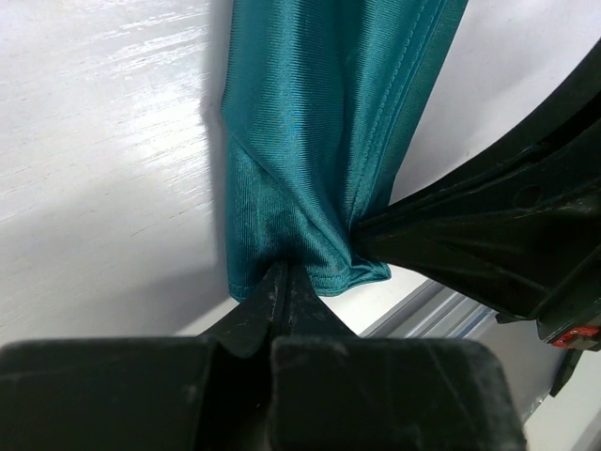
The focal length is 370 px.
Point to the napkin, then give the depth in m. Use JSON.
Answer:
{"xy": [319, 132], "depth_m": 0.134}

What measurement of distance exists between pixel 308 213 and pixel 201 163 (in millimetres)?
44

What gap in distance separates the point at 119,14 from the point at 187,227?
65mm

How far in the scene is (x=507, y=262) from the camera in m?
0.14

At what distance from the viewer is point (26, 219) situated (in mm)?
98

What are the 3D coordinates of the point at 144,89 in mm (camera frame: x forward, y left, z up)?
(103, 45, 40)

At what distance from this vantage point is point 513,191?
0.389ft

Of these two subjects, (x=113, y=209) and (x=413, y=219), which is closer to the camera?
(x=113, y=209)

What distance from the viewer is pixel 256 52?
11.0cm

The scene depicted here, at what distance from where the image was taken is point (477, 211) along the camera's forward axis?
0.418 ft

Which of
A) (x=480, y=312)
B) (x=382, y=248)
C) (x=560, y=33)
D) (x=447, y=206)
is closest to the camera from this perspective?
(x=447, y=206)

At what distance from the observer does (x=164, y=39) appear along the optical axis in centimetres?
10.1

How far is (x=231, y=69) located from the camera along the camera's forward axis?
4.43 inches

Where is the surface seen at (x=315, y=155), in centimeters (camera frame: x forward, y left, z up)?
(13.7, -0.5, 2.8)

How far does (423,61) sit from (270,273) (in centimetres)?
10.6

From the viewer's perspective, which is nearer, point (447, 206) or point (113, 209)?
point (113, 209)

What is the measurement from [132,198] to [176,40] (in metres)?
0.05

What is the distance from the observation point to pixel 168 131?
0.11m
